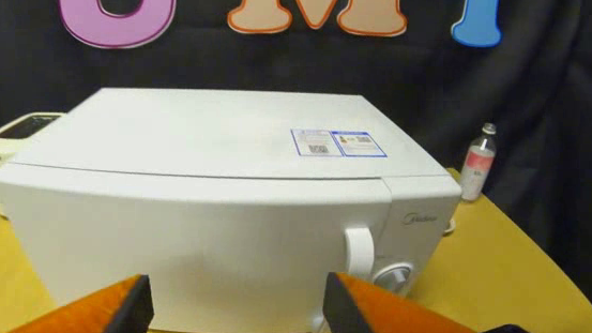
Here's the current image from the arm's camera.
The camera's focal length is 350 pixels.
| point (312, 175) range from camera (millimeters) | 274 |
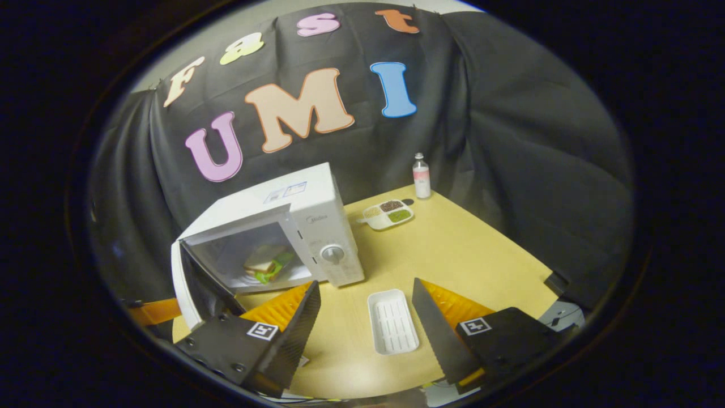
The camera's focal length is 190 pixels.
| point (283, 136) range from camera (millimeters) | 574 |
